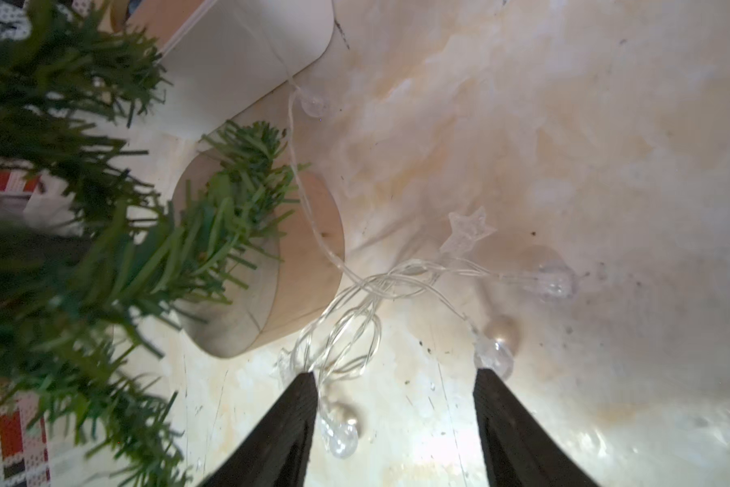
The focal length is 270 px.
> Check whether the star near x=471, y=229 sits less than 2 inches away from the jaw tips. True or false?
false
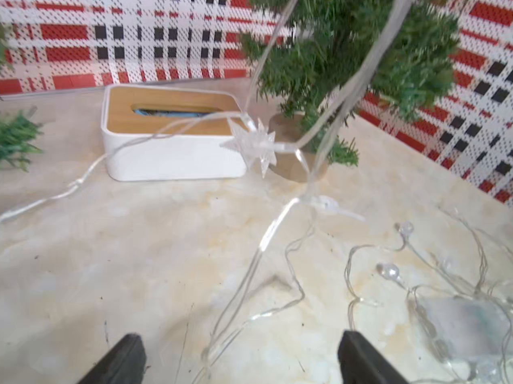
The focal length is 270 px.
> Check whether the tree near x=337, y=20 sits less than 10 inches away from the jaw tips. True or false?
false
